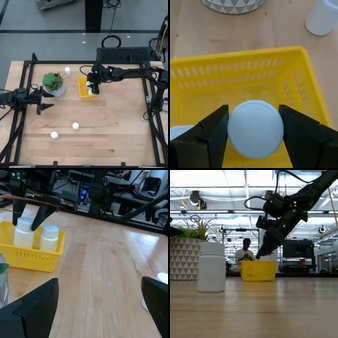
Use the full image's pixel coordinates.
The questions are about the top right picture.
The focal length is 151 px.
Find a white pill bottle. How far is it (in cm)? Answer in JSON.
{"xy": [255, 128], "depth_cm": 9.4}
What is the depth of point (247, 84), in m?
0.194
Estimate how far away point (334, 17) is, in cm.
19.7
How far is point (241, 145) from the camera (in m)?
0.092
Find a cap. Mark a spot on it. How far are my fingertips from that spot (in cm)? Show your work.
Where the fingertips would meet: at (253, 110), depth ≈ 10.9 cm
Cap: at (242, 133), depth ≈ 9.4 cm
Forward = object depth − fingertip depth = 9.4 − 10.9 = -1.5 cm
Right of the fingertips ≈ -0.8 cm
Down from the fingertips ≈ 1.2 cm
Distance = √(forward² + right² + down²) = √((-1.5)² + (-0.8)² + 1.2²) = 2.1 cm
